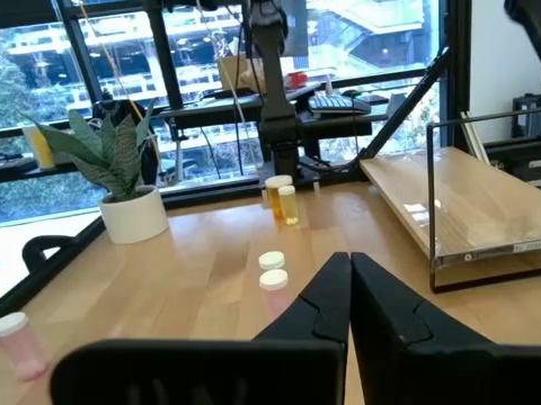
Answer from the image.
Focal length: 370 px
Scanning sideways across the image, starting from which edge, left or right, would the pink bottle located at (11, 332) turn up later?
right
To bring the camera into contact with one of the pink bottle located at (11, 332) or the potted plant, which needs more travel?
the potted plant
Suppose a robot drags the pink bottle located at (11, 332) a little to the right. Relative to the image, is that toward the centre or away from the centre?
toward the centre
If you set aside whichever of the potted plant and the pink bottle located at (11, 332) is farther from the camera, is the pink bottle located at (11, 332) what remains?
yes
